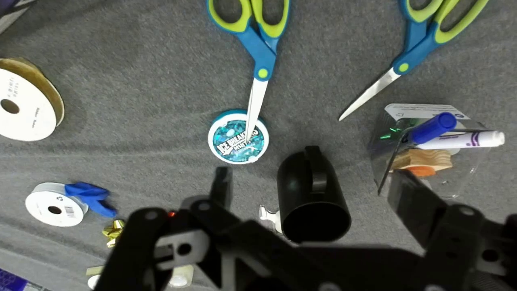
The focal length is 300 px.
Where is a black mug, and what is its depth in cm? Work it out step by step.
Location: (311, 181)
Edges: (278, 199), (341, 190)
Apparent size = √((341 - 278)² + (199 - 190)²) = 64 px
Physical size ≈ 7.8 cm
Depth = focal length · physical size / apparent size = 300 · 7.8 / 64 = 36.6 cm
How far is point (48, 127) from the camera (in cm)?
36.7
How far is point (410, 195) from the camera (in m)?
0.141
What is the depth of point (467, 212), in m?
0.114
